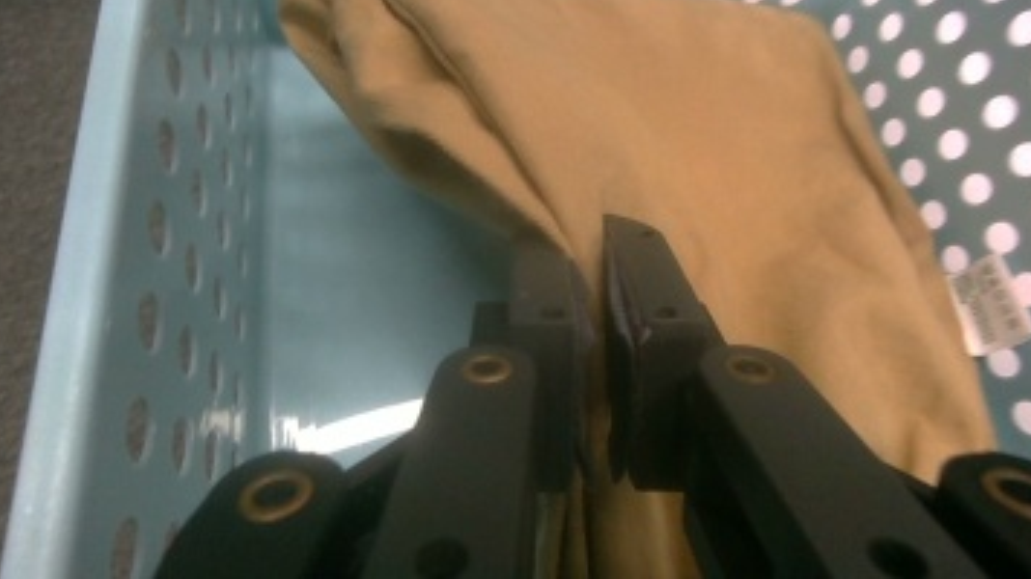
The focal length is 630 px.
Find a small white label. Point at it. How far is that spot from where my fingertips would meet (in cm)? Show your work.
Where the fingertips would meet: at (575, 273), depth ≈ 11.4 cm
Small white label: at (997, 319), depth ≈ 17.1 cm
Ahead = object depth − fingertip depth = 17.1 − 11.4 = 5.7 cm
Right of the fingertips ≈ 12.1 cm
Down from the fingertips ≈ 1.7 cm
Total distance = √(ahead² + right² + down²) = √(5.7² + 12.1² + 1.7²) = 13.5 cm
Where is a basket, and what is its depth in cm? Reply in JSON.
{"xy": [267, 282], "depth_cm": 16.5}
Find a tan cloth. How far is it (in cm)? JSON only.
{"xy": [569, 99], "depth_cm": 13.2}
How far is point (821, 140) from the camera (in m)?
0.20
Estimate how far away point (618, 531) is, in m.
0.09
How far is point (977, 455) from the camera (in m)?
0.06
